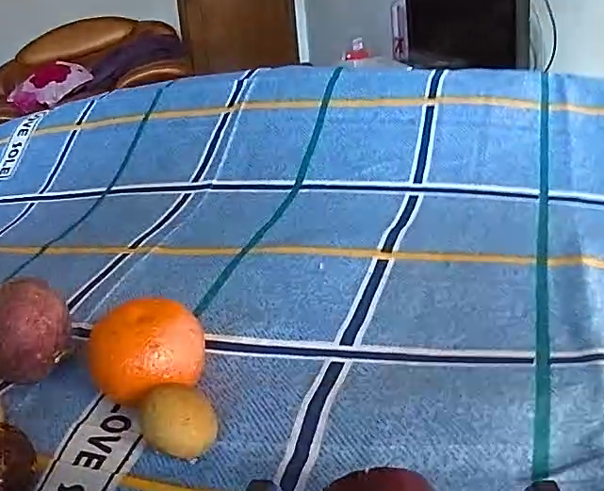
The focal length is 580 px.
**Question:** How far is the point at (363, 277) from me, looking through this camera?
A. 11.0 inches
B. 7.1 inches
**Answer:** A

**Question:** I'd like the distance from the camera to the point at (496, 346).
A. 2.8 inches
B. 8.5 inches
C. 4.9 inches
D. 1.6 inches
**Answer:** B

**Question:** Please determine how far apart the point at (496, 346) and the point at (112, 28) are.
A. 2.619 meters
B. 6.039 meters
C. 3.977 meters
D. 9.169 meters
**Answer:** C

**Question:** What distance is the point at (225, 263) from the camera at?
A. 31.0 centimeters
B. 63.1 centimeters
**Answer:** A

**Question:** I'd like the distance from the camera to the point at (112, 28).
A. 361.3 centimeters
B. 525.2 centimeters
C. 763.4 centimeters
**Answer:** A

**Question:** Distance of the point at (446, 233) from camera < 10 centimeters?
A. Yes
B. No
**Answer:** B

